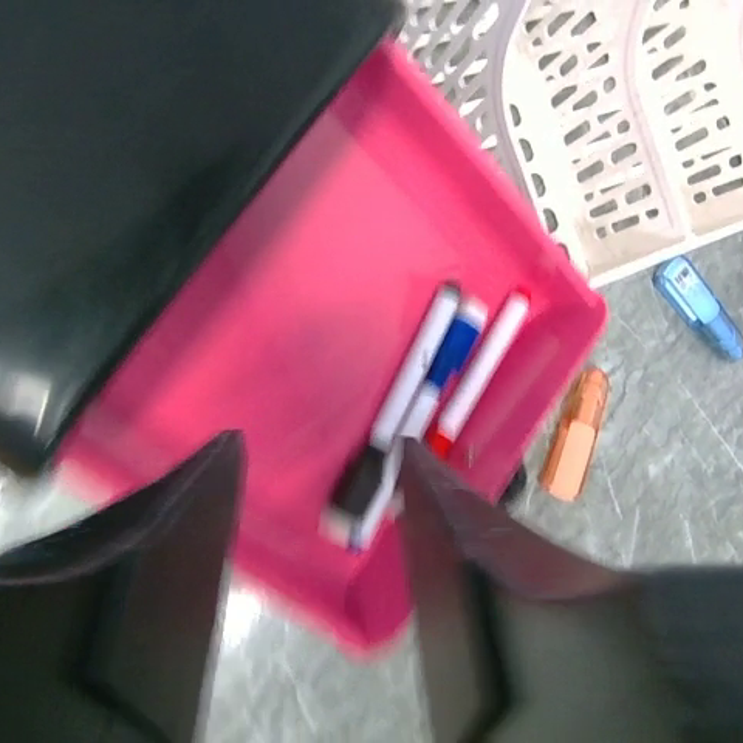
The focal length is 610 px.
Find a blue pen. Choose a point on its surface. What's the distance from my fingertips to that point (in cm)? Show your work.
Where the fingertips would meet: pixel (318, 447), depth ≈ 14.9 cm
Blue pen: pixel (677, 279), depth ≈ 40.0 cm
Ahead = object depth - fingertip depth = 40.0 - 14.9 = 25.1 cm
Right of the fingertips ≈ 22.8 cm
Down from the fingertips ≈ -8.2 cm
Straight-line distance = sqrt(ahead^2 + right^2 + down^2) = sqrt(25.1^2 + 22.8^2 + (-8.2)^2) = 34.9 cm
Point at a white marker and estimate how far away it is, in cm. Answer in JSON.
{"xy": [508, 324], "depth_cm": 25.6}
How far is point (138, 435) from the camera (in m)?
0.199
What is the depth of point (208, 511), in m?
0.113
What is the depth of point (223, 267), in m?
0.205
